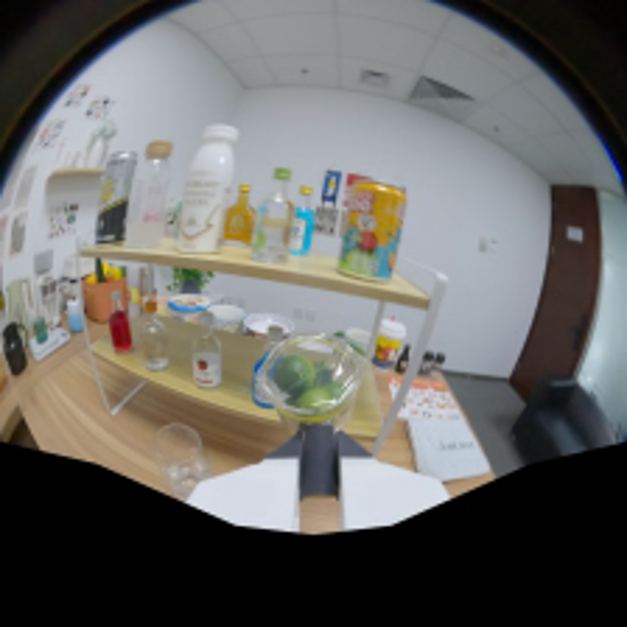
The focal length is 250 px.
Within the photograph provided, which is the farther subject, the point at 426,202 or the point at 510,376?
the point at 510,376

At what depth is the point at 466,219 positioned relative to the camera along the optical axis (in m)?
1.754

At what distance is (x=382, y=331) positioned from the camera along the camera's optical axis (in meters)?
0.682

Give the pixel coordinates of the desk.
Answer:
(71, 421)

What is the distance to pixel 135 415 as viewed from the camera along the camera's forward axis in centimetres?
36.0

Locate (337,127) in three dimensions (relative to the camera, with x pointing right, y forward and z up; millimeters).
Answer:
(201, 1619, 1607)

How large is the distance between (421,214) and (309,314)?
1.328 m

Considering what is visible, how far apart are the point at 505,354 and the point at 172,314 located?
299.5 centimetres

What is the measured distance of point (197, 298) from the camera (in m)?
0.738

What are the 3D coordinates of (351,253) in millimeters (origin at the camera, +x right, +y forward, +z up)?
(34, 214, 56)

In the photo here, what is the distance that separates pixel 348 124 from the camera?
1600 mm

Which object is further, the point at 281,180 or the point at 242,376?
the point at 242,376

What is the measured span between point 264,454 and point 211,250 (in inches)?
13.46

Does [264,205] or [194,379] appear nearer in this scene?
[264,205]

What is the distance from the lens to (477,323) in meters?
2.036

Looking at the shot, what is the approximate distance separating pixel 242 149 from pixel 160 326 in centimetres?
213.4

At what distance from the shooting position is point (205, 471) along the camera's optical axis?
0.223 m

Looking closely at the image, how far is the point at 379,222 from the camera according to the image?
0.646 ft

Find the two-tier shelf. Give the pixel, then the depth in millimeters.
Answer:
(267,272), 208 millimeters

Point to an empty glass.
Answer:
[180,454]
